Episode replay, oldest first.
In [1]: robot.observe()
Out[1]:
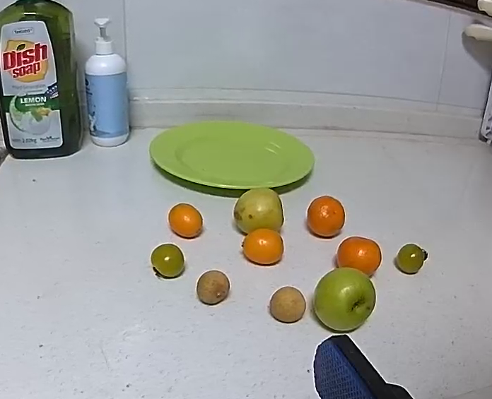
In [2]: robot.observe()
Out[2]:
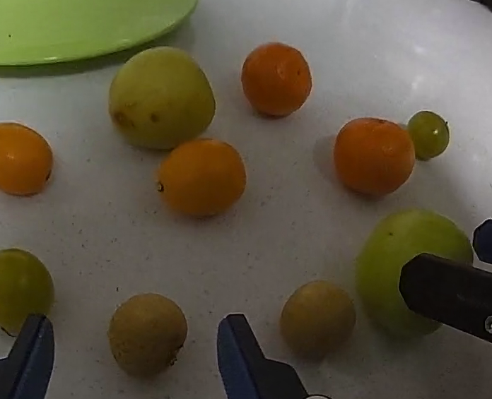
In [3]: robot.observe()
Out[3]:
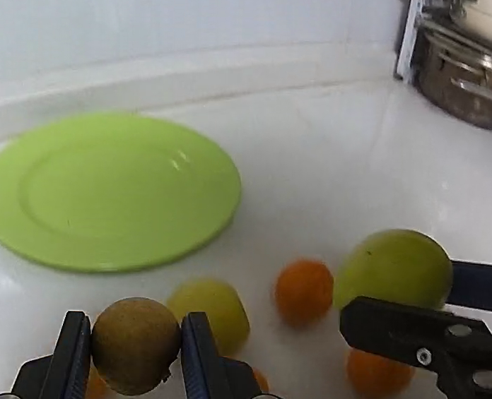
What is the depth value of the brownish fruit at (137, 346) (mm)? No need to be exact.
107

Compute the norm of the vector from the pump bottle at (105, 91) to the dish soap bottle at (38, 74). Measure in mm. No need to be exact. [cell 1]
100

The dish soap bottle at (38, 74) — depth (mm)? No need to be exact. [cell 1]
504

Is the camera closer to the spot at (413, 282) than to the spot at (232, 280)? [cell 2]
yes

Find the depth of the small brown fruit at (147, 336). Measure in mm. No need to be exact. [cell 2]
128

